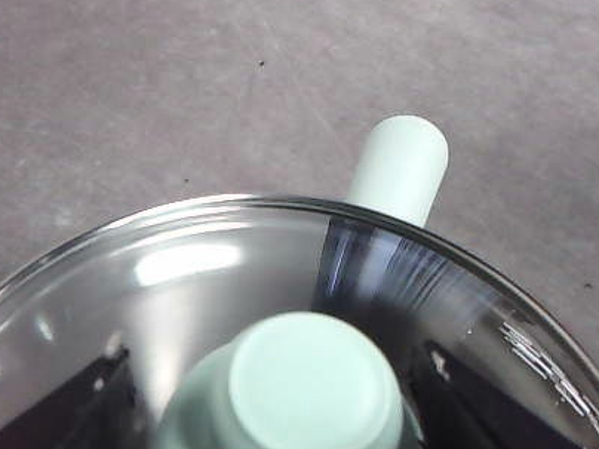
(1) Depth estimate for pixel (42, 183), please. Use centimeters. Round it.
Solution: I'd say 37 cm.
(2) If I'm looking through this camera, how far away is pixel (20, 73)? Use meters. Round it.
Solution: 0.43 m, roughly.
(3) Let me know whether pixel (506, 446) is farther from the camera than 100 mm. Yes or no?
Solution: no
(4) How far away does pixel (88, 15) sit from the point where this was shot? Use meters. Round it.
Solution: Looks like 0.48 m.
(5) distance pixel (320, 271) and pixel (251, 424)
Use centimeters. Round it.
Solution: Somewhere around 9 cm.
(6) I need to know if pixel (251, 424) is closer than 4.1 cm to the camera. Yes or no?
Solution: no
